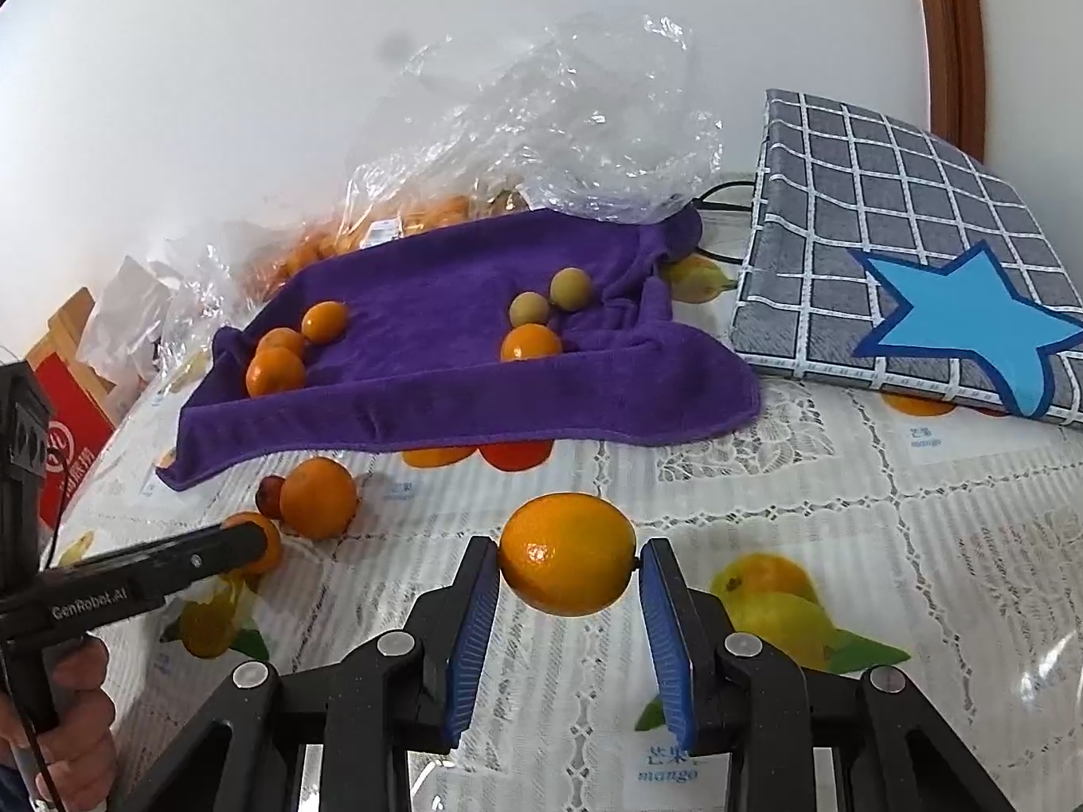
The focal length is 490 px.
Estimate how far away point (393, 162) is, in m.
0.457
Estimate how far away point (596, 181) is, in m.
0.355
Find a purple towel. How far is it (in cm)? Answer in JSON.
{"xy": [416, 375], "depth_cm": 22.9}
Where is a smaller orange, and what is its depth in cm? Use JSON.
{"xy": [530, 339], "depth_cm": 24.2}
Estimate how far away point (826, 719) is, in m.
0.062
